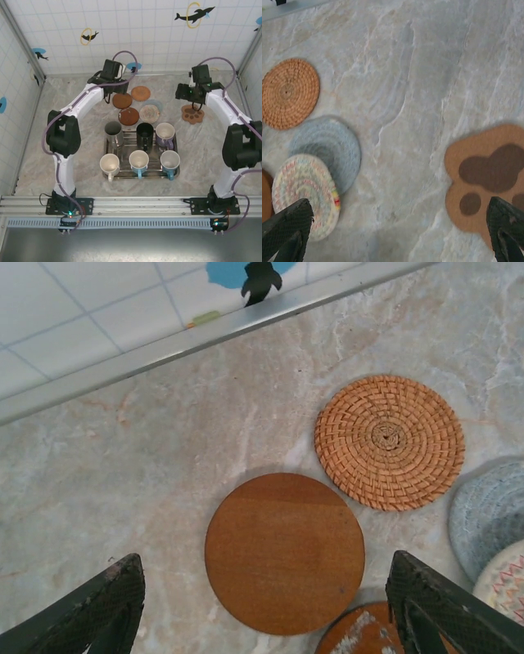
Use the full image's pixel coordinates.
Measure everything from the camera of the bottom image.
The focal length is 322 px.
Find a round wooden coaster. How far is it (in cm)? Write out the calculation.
Position in the image: (284, 553)
Edge pixels: (284, 472), (284, 635)
Size in pixels = 635 - 472 = 163 px
True size ~ 10.8 cm
Depth = focal length * true size / size in pixels = 322 * 10.8 / 163 = 21.3 cm
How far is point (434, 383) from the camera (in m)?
0.253
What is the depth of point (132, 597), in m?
0.088
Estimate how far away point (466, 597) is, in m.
0.066
